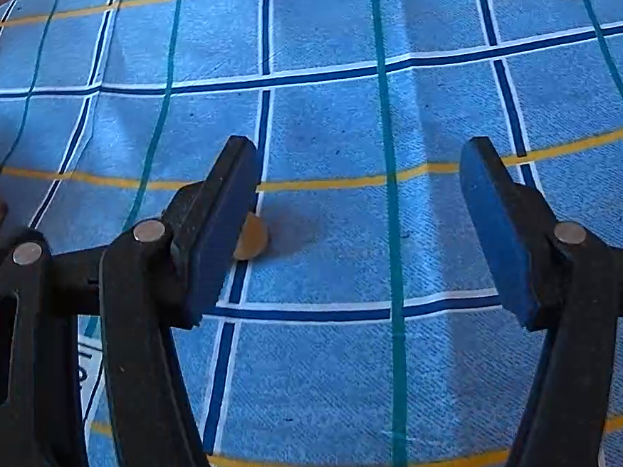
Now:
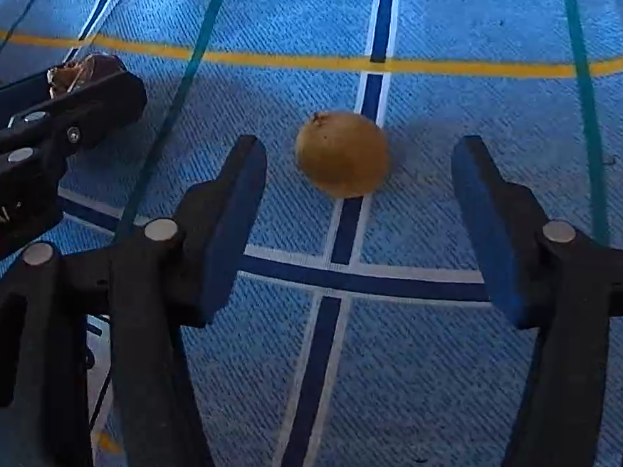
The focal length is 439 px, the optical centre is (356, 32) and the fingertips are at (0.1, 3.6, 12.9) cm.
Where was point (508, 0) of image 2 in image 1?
[343, 135]
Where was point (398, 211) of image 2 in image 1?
[268, 271]
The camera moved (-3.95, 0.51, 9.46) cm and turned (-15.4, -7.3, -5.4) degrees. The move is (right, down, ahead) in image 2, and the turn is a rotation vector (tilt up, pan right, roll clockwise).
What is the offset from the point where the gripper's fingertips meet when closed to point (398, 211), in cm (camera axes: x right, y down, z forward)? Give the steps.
In image 1: (268, 271)
Lens distortion: too large to triangulate
Depth by eye ≈ 12.6 cm
Right of the camera ≈ 1.3 cm
Down from the camera ≈ 5.5 cm
From the fingertips = (right, down, depth) − fingertips = (1.3, 5.5, 12.6) − (0.1, 3.6, 12.9) = (1.2, 1.9, -0.3) cm
Would the fingertips close on that exact spot? maybe
